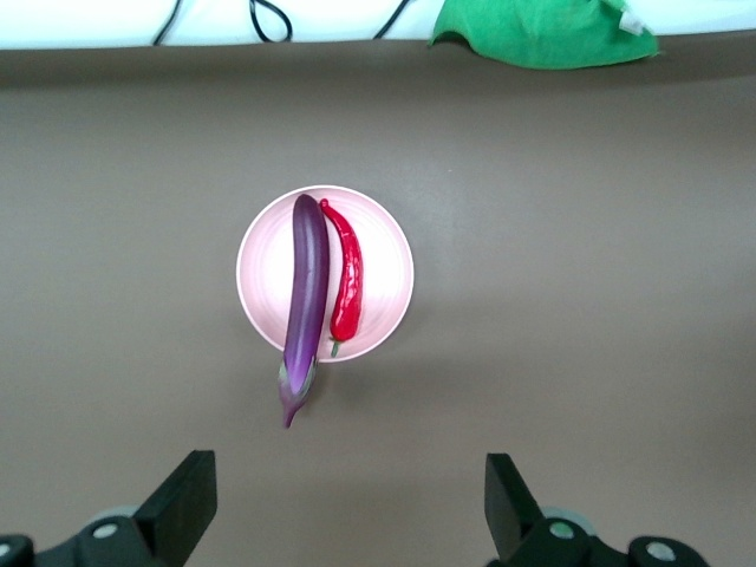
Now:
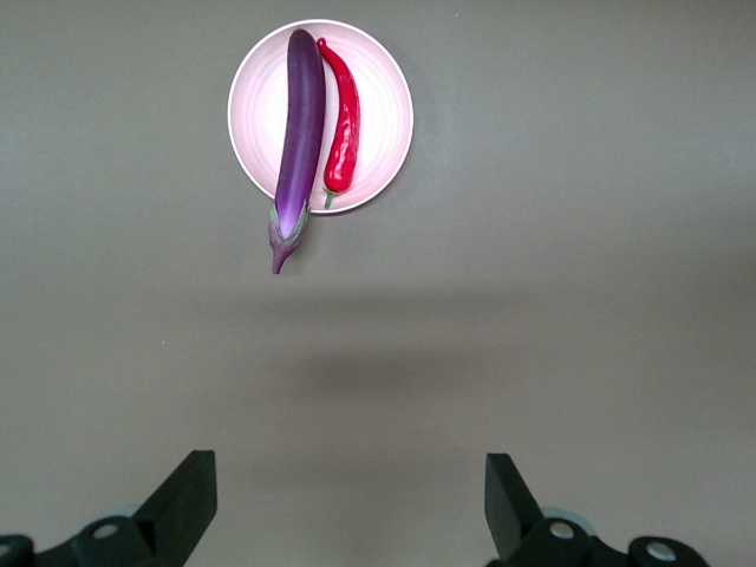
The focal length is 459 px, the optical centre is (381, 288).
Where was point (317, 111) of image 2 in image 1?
[322, 271]
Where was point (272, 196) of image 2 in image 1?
[281, 349]
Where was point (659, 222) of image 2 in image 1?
[658, 350]
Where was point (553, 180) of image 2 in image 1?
[551, 315]
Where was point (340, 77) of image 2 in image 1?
[343, 235]
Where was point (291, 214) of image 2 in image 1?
[299, 369]
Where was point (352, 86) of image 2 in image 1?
[354, 243]
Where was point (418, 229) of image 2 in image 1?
[424, 369]
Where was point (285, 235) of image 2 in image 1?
[294, 392]
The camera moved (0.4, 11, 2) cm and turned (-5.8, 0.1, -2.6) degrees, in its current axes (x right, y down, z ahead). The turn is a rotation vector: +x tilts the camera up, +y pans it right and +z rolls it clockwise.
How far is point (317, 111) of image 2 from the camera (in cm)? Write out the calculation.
Match in image 1: (322, 271)
Lens distortion: small
Without the rotation = (322, 271) rotated by (5.8, -0.1, 2.6) degrees = (323, 221)
Parallax in y = 221 - 111 = 110 px
Pixels from centre = 221 - 288 = -67 px
Depth = (focal length * move down - pixels from centre * move ahead) / parallax = (459 * 11 - (-67) * 2) / 110 = (5049 - (-134)) / 110 = 5183 / 110 = 47.1 cm
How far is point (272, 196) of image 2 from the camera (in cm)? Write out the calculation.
Match in image 1: (281, 349)
Lens distortion: small
Without the rotation = (281, 349) rotated by (5.8, -0.1, 2.6) degrees = (279, 298)
Parallax in y = 298 - 196 = 102 px
Pixels from centre = 298 - 288 = 10 px
Depth = (focal length * move down - pixels from centre * move ahead) / parallax = (459 * 11 - 10 * 2) / 102 = (5049 - 20) / 102 = 5029 / 102 = 49.3 cm
